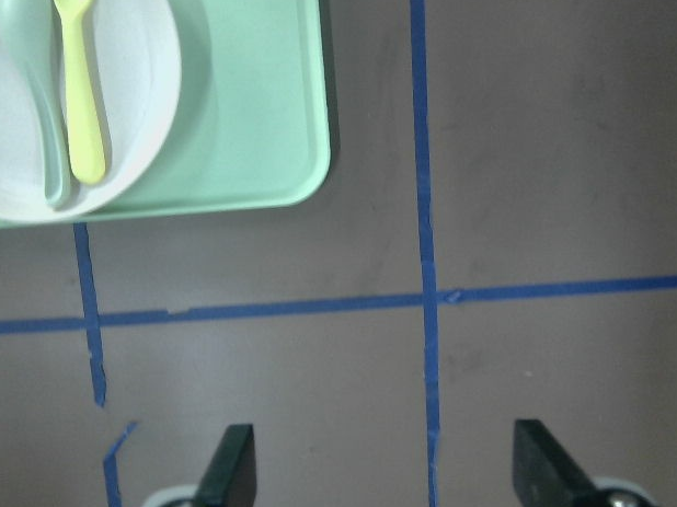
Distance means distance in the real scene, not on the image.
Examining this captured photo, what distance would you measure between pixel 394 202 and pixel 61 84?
235 mm

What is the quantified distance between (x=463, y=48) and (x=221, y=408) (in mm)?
307

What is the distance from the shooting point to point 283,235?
1.178 ft

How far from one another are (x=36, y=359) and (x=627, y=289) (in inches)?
17.00

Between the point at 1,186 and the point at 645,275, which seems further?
the point at 645,275

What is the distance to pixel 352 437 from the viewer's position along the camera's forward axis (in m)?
0.379

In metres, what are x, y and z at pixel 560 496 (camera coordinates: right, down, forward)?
(0.051, 0.056, 0.115)

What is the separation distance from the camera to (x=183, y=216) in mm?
356

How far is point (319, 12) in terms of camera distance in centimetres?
34.3

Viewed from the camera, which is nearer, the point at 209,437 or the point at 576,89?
the point at 576,89

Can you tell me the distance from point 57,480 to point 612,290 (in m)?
0.435

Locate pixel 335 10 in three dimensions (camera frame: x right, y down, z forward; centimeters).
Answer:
(-0.2, -16.3, 34.2)

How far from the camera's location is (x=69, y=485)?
37.8 centimetres

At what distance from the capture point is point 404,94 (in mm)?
349

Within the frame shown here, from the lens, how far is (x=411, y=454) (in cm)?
38.2

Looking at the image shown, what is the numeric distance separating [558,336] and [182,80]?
323 millimetres

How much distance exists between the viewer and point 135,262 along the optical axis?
35.9 centimetres

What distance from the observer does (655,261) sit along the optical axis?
368 millimetres

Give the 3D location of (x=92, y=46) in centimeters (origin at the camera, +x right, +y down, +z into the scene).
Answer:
(-16.0, -13.5, 33.3)

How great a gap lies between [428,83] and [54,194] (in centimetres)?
26.2
